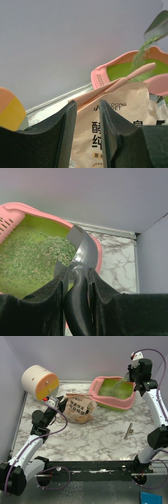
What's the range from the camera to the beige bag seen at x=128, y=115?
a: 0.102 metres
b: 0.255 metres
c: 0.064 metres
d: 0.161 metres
b: 0.255 metres
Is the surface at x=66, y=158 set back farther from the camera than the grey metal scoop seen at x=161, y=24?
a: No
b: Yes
a: No
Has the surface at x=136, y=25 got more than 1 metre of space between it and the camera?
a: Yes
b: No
b: No
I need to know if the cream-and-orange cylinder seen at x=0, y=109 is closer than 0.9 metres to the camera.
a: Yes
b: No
a: Yes
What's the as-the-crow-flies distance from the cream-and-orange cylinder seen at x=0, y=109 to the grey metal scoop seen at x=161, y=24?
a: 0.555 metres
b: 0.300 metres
a: 0.555 metres
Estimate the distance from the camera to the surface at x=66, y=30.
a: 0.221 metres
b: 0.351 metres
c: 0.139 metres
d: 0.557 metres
d: 0.557 metres
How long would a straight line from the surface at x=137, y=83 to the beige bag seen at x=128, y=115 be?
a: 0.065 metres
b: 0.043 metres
a: 0.065 metres
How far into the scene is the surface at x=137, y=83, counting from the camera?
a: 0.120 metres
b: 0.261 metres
b: 0.261 metres
